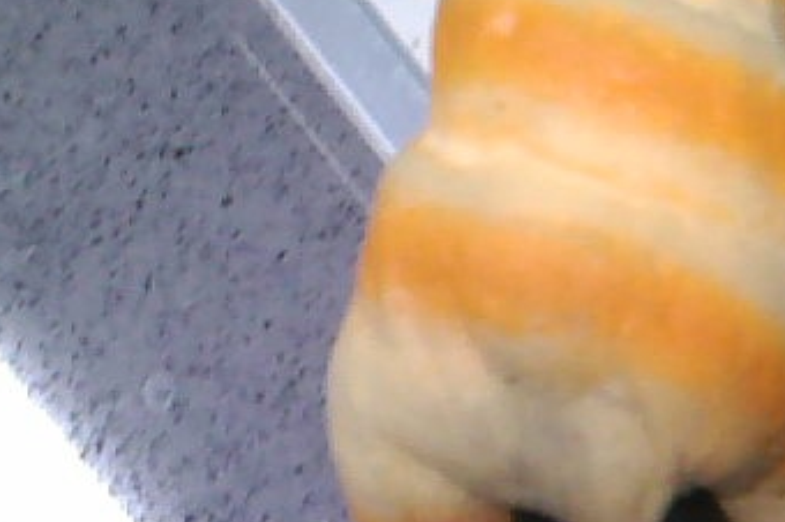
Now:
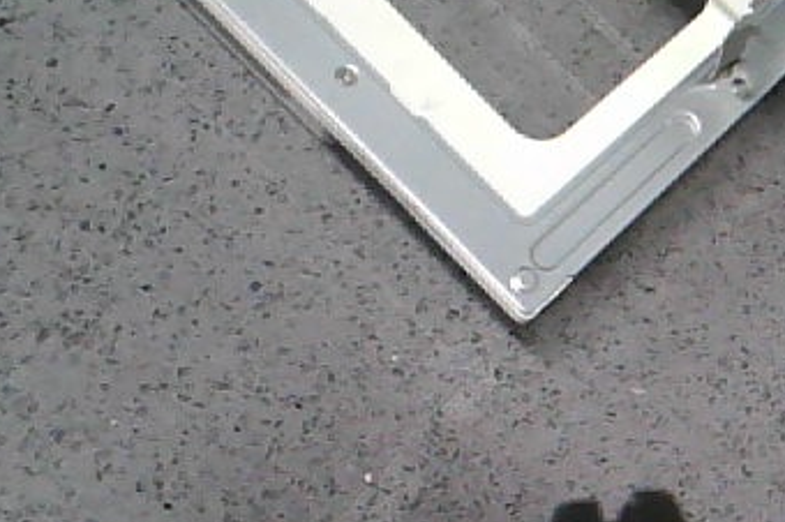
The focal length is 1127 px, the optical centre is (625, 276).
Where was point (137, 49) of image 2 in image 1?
[312, 182]
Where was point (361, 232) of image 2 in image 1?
hidden
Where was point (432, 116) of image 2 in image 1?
hidden
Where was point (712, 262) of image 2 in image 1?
out of view
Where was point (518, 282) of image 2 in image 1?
hidden
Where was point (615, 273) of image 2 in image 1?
out of view
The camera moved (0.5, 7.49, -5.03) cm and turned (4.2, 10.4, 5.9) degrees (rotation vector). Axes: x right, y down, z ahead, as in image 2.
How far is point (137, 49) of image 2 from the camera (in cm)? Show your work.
In image 1: (312, 182)
Lens distortion: small
Without the rotation = (312, 182) rotated by (-4.2, -10.4, -5.9) degrees = (74, 307)
Parallax in y = 307 − 49 = 258 px
Pixels from centre = 307 − 276 = 31 px
Depth = (focal length × move down − pixels from centre × move ahead) / parallax = (1127 × 7.49 − 31 × (-5.03)) / 258 = (8441.23 − (-155.93)) / 258 = 8597.16 / 258 = 33.3 cm
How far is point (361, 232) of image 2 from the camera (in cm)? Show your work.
In image 1: hidden, so can't triangulate
Estimated depth ≈ 33.9 cm
